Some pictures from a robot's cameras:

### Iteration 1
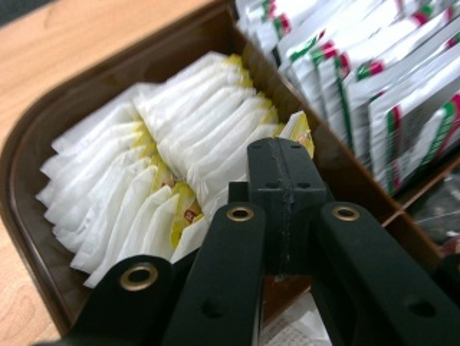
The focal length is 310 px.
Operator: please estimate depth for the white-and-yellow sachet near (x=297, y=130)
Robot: 14.9 cm
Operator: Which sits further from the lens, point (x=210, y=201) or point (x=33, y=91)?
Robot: point (x=33, y=91)
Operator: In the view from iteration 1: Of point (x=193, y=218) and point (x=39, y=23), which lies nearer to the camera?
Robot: point (x=193, y=218)

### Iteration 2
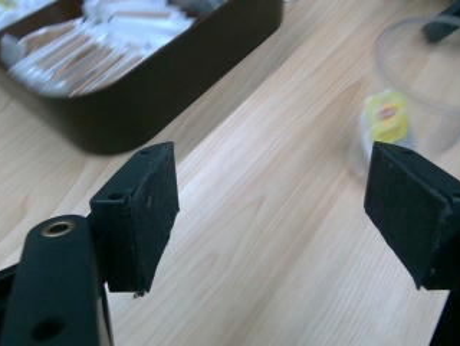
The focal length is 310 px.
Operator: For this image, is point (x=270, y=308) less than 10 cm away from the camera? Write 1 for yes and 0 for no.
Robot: 0
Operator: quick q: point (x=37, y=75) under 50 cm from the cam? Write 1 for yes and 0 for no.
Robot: 1
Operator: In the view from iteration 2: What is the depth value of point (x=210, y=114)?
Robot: 25.7 cm
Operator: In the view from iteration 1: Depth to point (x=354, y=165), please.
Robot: 13.2 cm
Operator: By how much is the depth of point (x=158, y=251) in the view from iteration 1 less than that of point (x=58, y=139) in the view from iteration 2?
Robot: 11.3 cm
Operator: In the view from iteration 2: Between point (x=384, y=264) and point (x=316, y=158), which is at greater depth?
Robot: point (x=316, y=158)
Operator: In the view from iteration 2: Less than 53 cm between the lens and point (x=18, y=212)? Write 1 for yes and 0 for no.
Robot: 1
